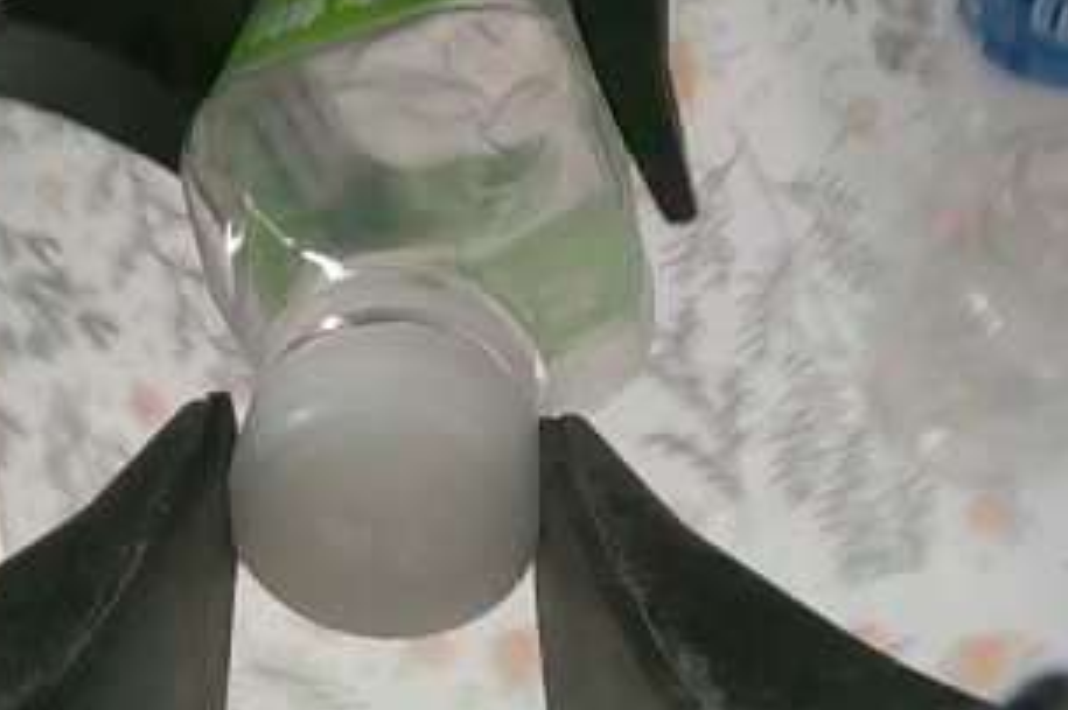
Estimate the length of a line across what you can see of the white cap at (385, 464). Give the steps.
Real size ≈ 3.3 cm
Edge pixels: (385, 320), (385, 638)
Size in pixels = 638 − 320 = 318 px
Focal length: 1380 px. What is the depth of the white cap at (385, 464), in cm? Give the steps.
Distance from the camera = focal length × real size ÷ size in pixels = 1380 × 3.3 ÷ 318 = 14.3 cm
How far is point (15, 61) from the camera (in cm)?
17.8
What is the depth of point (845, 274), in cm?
43.2
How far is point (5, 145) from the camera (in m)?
0.530
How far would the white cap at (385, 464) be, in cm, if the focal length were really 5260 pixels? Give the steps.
Distance from the camera = focal length × real size ÷ size in pixels = 5260 × 3.3 ÷ 318 = 54.6 cm
